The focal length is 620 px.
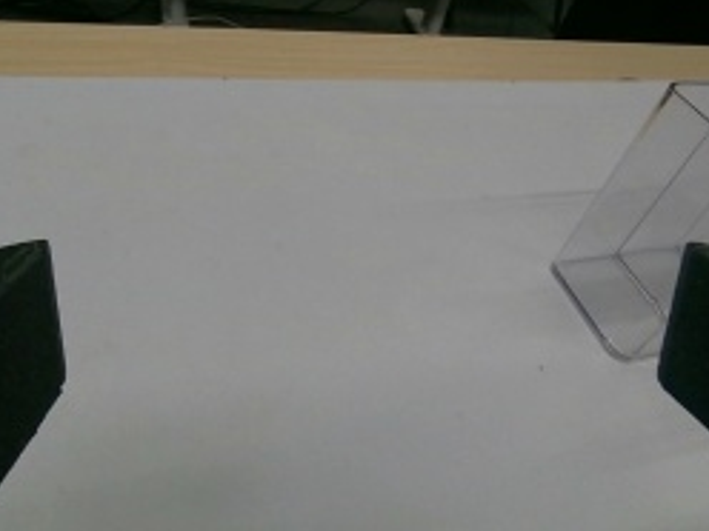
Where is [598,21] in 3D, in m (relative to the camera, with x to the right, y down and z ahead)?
(0.533, -0.536, 1.377)

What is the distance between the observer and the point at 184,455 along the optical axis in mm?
204

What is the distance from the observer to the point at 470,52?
490 mm

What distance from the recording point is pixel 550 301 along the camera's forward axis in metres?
0.293

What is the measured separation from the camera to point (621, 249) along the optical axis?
0.272 meters

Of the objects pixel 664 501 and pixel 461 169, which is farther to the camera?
pixel 461 169

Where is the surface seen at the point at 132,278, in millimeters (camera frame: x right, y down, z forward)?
(-90, 5, 248)

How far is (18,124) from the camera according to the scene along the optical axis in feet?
0.964

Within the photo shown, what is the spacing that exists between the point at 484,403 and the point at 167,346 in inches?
4.88

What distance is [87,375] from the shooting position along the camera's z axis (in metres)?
0.214

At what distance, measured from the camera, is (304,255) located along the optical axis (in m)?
0.278

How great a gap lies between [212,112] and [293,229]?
3.74 inches

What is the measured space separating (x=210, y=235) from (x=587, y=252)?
171 mm

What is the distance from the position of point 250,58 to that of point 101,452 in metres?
0.297

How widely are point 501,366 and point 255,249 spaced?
11.6 centimetres

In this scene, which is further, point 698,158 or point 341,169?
point 341,169

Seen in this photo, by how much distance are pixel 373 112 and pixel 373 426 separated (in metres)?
0.204

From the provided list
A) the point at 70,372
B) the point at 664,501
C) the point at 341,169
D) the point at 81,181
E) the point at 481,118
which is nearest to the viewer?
the point at 70,372

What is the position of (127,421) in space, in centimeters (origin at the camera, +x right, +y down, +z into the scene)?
(-7.7, 5.3, 20.7)

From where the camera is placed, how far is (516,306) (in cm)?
28.5

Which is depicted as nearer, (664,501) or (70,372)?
(70,372)

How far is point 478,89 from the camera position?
1.353 ft

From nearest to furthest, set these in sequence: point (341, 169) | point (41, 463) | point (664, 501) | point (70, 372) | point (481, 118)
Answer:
point (41, 463)
point (70, 372)
point (664, 501)
point (341, 169)
point (481, 118)
